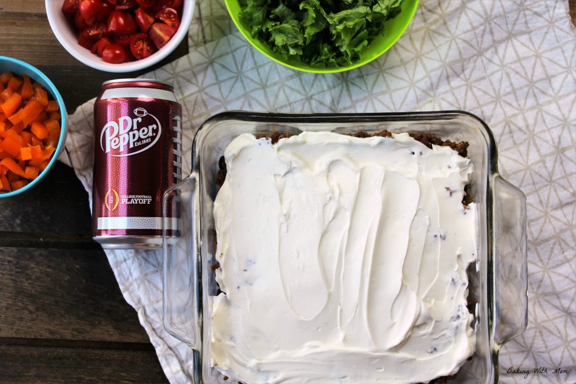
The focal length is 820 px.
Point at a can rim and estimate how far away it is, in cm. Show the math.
Location: (136, 80)
Opposite edges: (102, 82), (173, 85)
Apparent size = sqrt((173 - 102)**2 + (85 - 82)**2) = 71 px
Real size ~ 5.3 cm
Depth = focal length * real size / apparent size = 820 * 5.3 / 71 = 61.2 cm
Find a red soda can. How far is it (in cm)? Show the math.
Location: (134, 161)
Opposite edges: (127, 247), (142, 79)
Apparent size = sqrt((142 - 127)**2 + (247 - 79)**2) = 169 px
Real size ~ 12.8 cm
Depth = focal length * real size / apparent size = 820 * 12.8 / 169 = 62.1 cm
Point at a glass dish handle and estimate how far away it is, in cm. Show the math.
Location: (181, 263)
Opposite edges: (180, 182), (182, 341)
Apparent size = sqrt((182 - 180)**2 + (341 - 182)**2) = 159 px
Real size ~ 12.0 cm
Depth = focal length * real size / apparent size = 820 * 12.0 / 159 = 61.9 cm
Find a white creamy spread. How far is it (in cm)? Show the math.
Location: (342, 261)
Opposite edges: (218, 283), (475, 234)
Apparent size = sqrt((475 - 218)**2 + (283 - 234)**2) = 262 px
Real size ~ 18.6 cm
Depth = focal length * real size / apparent size = 820 * 18.6 / 262 = 58.2 cm
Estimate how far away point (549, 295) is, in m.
0.664
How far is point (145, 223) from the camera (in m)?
0.619
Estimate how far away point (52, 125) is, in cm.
64.4
